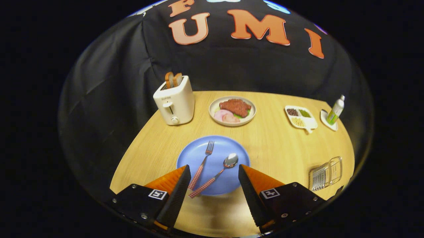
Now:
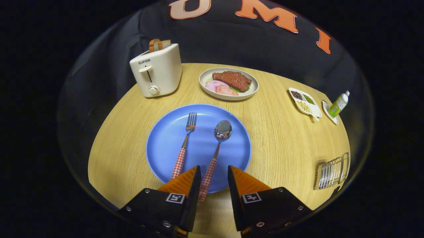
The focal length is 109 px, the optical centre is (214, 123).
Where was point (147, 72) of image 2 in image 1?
[169, 107]
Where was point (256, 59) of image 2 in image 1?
[256, 82]
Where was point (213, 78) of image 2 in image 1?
[220, 108]
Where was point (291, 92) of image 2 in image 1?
[286, 110]
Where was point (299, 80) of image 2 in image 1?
[298, 93]
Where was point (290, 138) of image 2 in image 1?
[282, 151]
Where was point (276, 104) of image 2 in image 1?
[271, 124]
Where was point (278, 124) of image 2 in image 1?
[272, 141]
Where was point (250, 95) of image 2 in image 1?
[249, 119]
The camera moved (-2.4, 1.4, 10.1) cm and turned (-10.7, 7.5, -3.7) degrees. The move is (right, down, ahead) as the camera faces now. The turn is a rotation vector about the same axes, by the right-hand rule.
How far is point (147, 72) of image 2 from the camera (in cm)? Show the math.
Same point in image 1: (169, 107)
Lens distortion: too large to triangulate
Estimated depth ≈ 21.7 cm
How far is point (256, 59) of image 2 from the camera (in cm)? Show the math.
Same point in image 1: (256, 82)
Lens distortion: too large to triangulate
Estimated depth ≈ 46.2 cm
